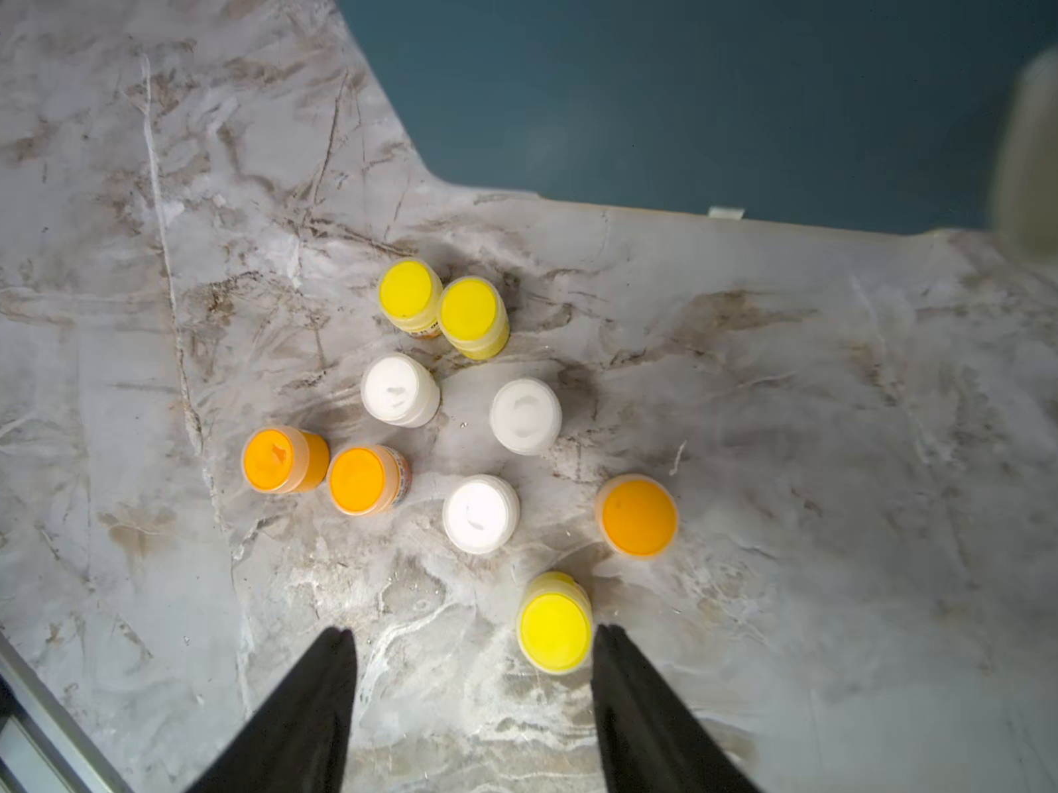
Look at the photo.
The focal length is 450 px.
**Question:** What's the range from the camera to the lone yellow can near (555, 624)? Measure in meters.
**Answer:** Roughly 0.191 m

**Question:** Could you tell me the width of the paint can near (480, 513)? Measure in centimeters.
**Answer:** Roughly 3.2 cm

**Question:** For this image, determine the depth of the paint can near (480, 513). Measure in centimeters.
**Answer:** Roughly 20.5 cm

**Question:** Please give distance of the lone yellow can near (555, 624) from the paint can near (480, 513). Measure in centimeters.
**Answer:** Roughly 5.4 cm

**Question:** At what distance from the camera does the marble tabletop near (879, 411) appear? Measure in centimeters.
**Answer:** Roughly 20.7 cm

